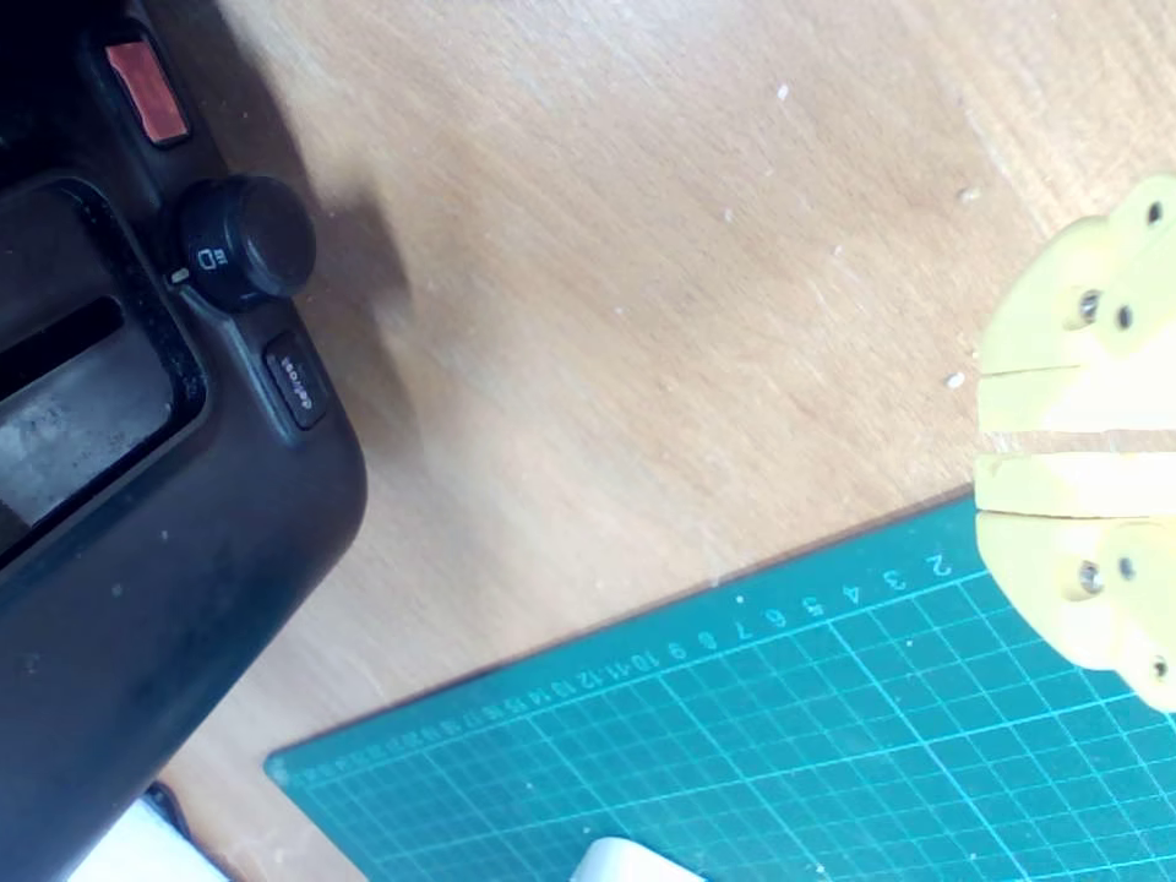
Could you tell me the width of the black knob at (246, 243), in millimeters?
about 38 mm

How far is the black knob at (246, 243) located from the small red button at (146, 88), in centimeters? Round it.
about 5 cm

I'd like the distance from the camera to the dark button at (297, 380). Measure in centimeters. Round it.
about 29 cm

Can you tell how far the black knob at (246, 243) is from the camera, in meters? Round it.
about 0.25 m

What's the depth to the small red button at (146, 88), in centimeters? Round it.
about 25 cm

